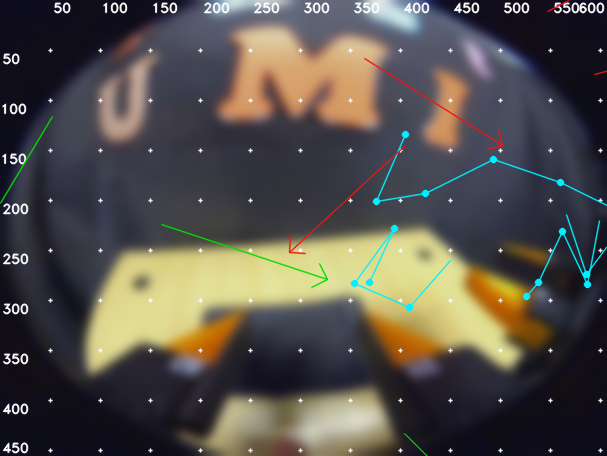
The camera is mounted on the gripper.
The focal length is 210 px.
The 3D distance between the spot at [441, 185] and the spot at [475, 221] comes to 27.1 cm.
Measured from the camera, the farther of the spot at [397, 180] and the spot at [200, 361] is the spot at [397, 180].
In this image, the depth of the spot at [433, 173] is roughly 44.3 cm.
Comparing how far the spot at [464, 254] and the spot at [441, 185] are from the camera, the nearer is the spot at [441, 185].
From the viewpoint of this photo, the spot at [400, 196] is 50.4 cm away.
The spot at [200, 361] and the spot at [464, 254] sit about 97.4 cm from each other.
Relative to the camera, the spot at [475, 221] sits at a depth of 53.7 cm.
